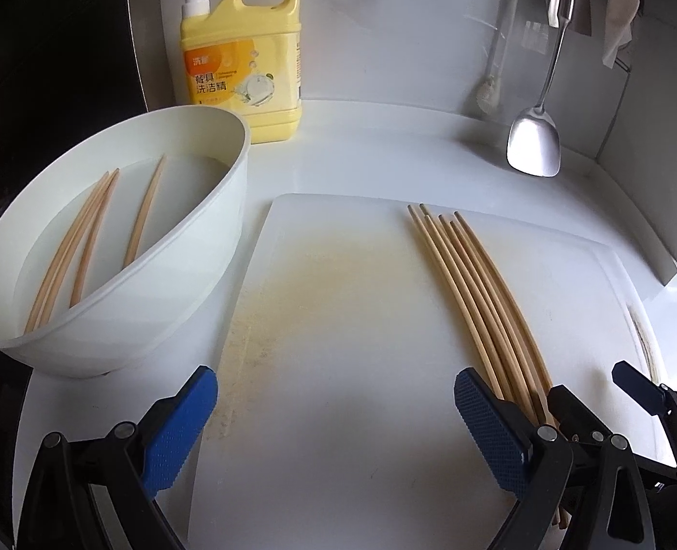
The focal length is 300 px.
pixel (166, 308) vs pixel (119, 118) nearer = Pixel (166, 308)
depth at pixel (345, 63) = 12.8 inches
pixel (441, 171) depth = 12.4 inches
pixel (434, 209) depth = 9.6 inches
